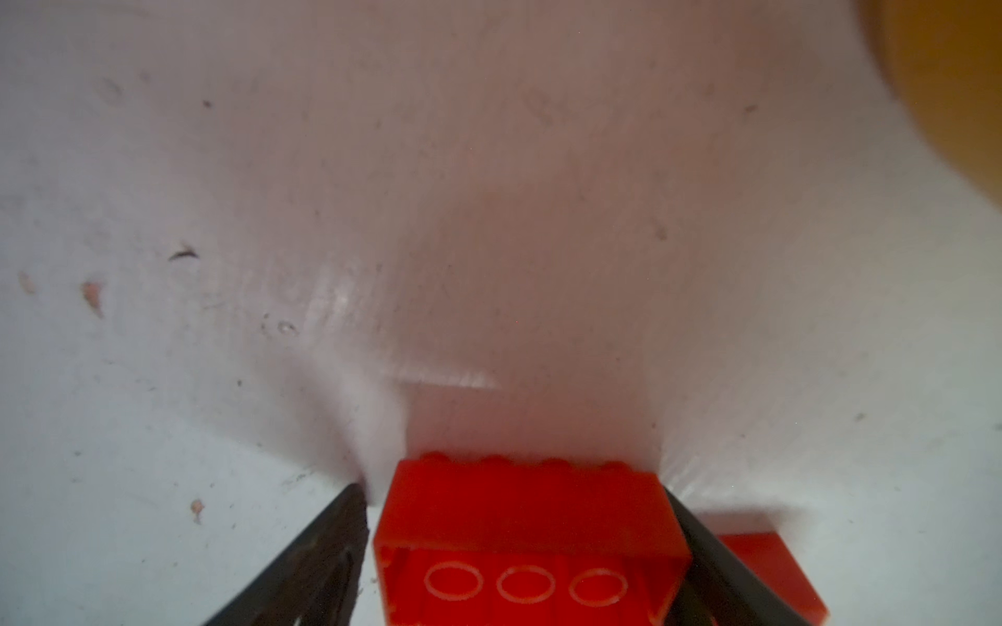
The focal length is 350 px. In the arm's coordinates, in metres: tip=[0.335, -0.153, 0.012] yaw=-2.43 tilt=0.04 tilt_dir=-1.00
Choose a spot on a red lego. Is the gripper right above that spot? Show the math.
Red lego: at (528, 520)
Where the gripper would land: (501, 510)
Gap right in the picture ≈ 0.007 m
Gap up in the picture ≈ 0.017 m, ignoring height (the point only appears below the landing spot because of the viewpoint)
Picture right, in the arm's axes = (cos(yaw), sin(yaw)) = (cos(-2.43), sin(-2.43)) = (-0.757, -0.653)
Picture up, in the arm's axes = (-sin(yaw), cos(yaw)) = (0.653, -0.757)
Move = gap right × picture right + gap up × picture up = 0.007 × (-0.757, -0.653) + 0.017 × (0.653, -0.757) = (0.006, -0.017) m
Goal = tip + move = (0.335, -0.153) + (0.006, -0.017) = (0.341, -0.170) m
Length of the move = √(0.006² + (-0.017)²) = 0.018 m
Lined up (within 0.02 m)? 0.018 < 0.02, so yes
